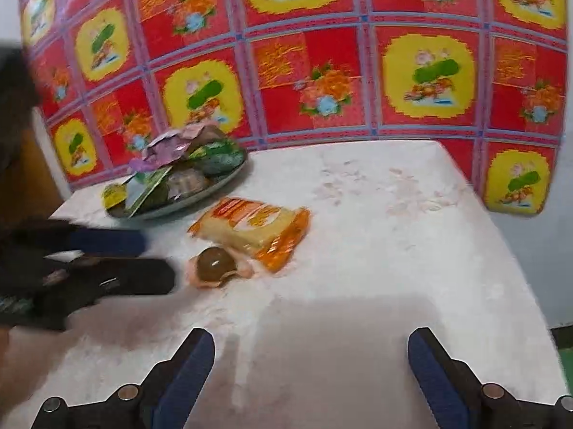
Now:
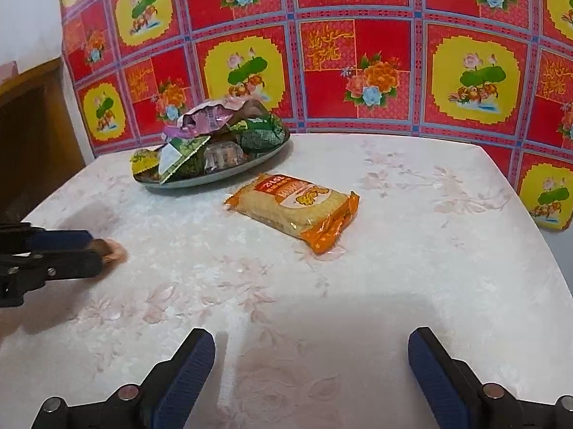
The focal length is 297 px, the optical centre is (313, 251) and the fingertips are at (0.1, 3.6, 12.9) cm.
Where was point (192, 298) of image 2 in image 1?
[162, 325]
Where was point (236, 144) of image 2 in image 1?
[196, 171]
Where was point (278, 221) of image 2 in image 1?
[234, 244]
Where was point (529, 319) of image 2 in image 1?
[483, 316]
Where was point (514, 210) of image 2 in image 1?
[467, 206]
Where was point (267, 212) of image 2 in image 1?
[224, 236]
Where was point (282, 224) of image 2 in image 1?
[238, 247]
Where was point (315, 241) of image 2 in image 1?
[267, 260]
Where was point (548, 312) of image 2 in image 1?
[503, 307]
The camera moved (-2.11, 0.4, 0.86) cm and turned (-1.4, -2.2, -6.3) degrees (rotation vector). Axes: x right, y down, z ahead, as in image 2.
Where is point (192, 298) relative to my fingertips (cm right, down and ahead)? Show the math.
Same point in image 1: (162, 325)
Lens distortion: too large to triangulate
Depth by eye ≈ 15.2 cm
Right of the camera ≈ -6.7 cm
Down from the camera ≈ 2.6 cm
From the fingertips = (right, down, depth) − fingertips = (-6.7, 2.6, 15.2) − (0.1, 3.6, 12.9) = (-6.8, -1.0, 2.3) cm
Would closing now pinch that exact spot? no
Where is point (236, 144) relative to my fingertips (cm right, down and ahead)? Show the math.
Same point in image 1: (196, 171)
Lens distortion: too large to triangulate
Depth by eye ≈ 25.9 cm
Right of the camera ≈ -7.2 cm
Down from the camera ≈ -10.0 cm
From the fingertips = (right, down, depth) − fingertips = (-7.2, -10.0, 25.9) − (0.1, 3.6, 12.9) = (-7.3, -13.6, 13.0) cm
Would closing now pinch that exact spot? no
